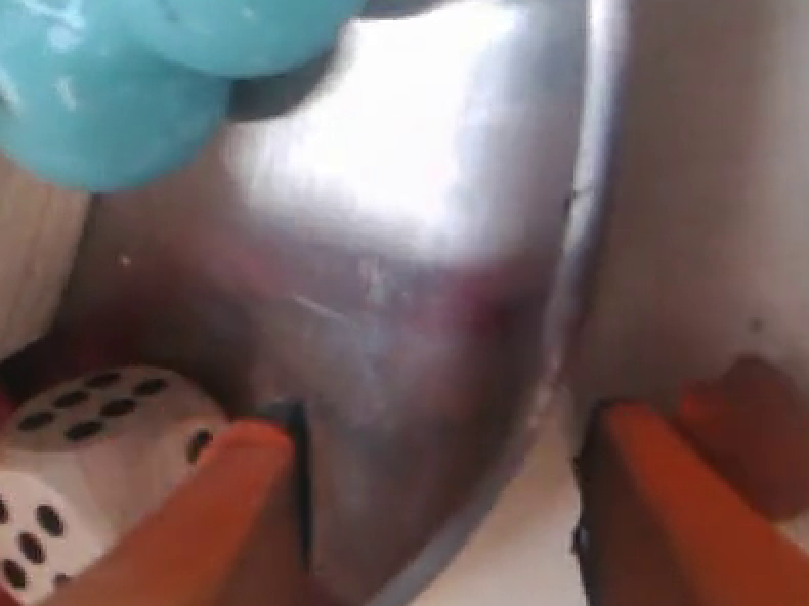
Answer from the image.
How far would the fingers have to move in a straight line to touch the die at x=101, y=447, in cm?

roughly 5.1 centimeters

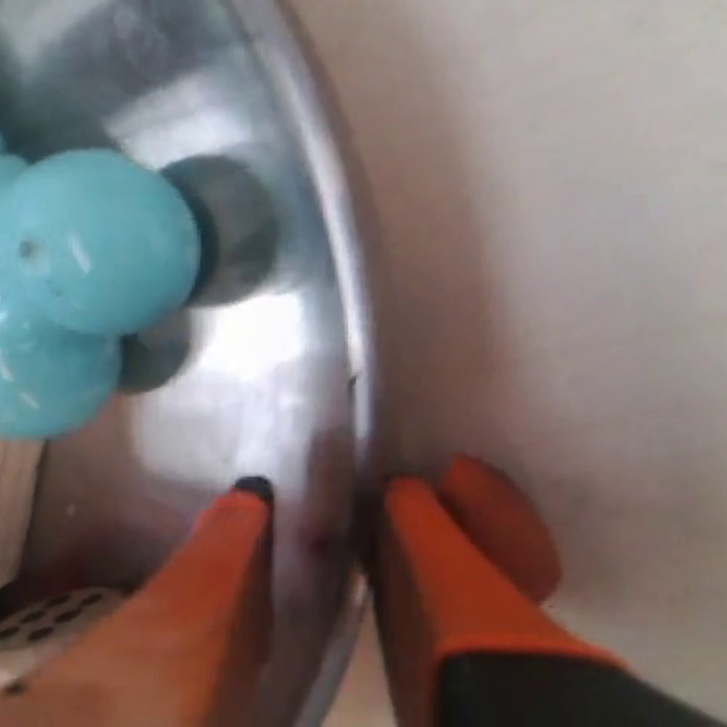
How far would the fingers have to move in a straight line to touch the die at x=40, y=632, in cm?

roughly 5.5 centimeters

